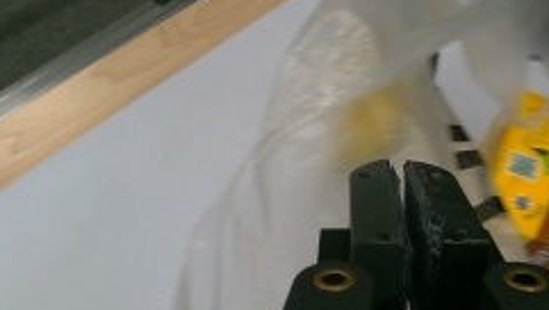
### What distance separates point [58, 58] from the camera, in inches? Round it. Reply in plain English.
From where the picture was taken, point [58, 58] is about 51 inches away.

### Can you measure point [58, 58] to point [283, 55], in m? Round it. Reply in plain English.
Between point [58, 58] and point [283, 55], the distance is 1.10 meters.

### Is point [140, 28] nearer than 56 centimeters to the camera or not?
No

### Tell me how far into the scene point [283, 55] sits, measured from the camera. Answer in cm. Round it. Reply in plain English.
The distance from the camera to point [283, 55] is 34 centimeters.

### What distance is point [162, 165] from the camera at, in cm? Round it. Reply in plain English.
Measured from the camera, point [162, 165] is 29 centimeters away.

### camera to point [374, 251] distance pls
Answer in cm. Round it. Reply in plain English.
The distance from the camera to point [374, 251] is 8 centimeters.

